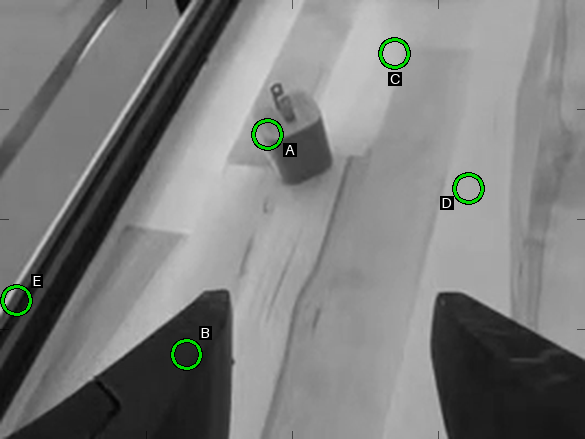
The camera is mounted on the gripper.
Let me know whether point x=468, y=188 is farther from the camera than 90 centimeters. No.
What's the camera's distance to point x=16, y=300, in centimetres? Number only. 37.3
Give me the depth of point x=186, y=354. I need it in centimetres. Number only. 8.1
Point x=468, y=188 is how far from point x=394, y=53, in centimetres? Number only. 12.5
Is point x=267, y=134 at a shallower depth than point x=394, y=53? Yes.
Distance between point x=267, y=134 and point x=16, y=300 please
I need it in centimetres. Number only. 16.1
